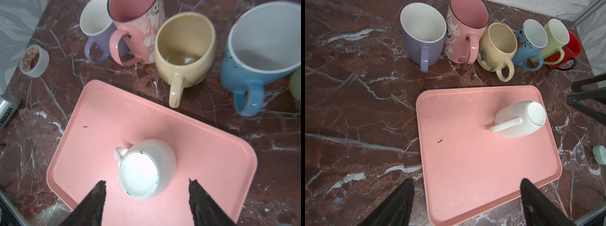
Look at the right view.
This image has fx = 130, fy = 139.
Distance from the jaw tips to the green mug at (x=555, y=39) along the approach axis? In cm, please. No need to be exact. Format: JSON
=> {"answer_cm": 35}
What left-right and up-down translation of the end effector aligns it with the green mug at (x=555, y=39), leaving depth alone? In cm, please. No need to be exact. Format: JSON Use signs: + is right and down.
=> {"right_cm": 25, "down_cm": -10}
